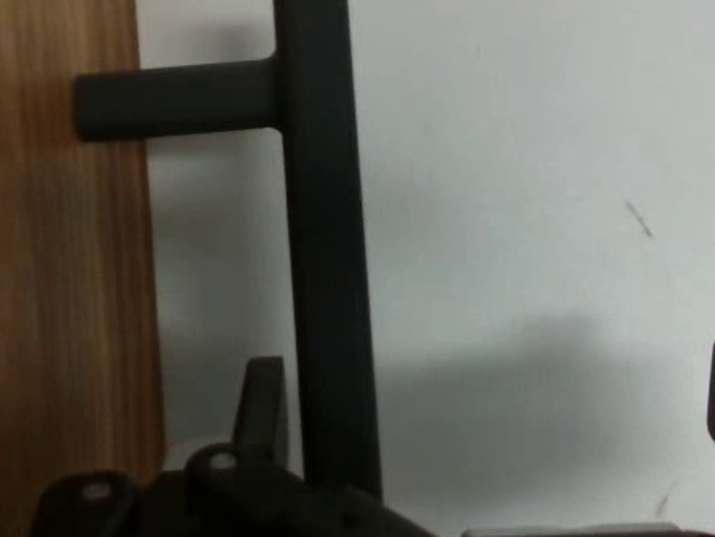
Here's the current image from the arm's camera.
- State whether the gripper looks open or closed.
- The gripper looks open, with a dark finger at the lower left and another dark part at the right edge.
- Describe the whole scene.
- A long black bar with a short side post runs down the left part of the view, in front of a plain white or light grey surface. A strip of brown wood grain fills the left edge, and dark gripper parts show along the bottom. Soft shadows and a couple of small marks are visible on the pale surface.
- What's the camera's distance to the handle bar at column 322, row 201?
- 0.188 metres.
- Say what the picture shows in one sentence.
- The picture shows a close view of a black bar-style handle against a pale surface beside a strip of brown wood grain, with dark gripper parts at the bottom.
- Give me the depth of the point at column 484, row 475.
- 0.242 metres.
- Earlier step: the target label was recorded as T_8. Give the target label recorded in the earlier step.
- T_8
